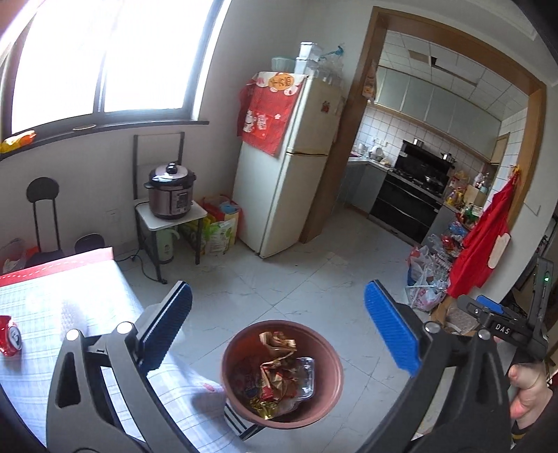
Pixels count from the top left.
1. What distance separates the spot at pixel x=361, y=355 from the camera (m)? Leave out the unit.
1.111
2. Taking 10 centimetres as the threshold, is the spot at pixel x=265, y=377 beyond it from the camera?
yes
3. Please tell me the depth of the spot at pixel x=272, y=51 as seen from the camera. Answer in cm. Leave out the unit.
132.6
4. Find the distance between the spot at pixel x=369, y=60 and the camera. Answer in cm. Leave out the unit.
121.8
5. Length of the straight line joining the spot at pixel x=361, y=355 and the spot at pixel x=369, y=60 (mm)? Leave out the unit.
2130
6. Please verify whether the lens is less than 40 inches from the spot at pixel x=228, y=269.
no
